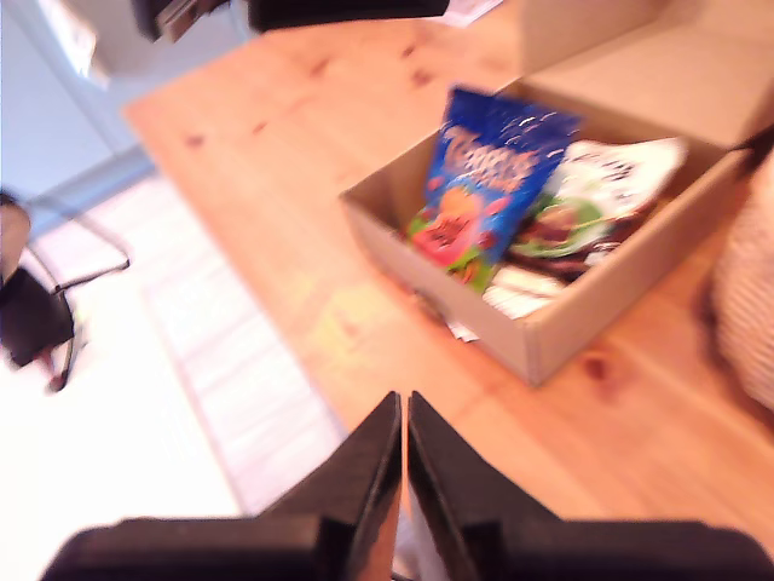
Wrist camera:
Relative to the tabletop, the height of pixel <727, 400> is 0cm.
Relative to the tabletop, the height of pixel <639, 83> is 5cm.
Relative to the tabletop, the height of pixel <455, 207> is 5cm.
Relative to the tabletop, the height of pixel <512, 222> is 5cm.
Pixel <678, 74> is 5cm above the tabletop.
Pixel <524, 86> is 6cm above the tabletop.
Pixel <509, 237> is 4cm above the tabletop.
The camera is 31cm above the tabletop.
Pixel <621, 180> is 5cm above the tabletop.
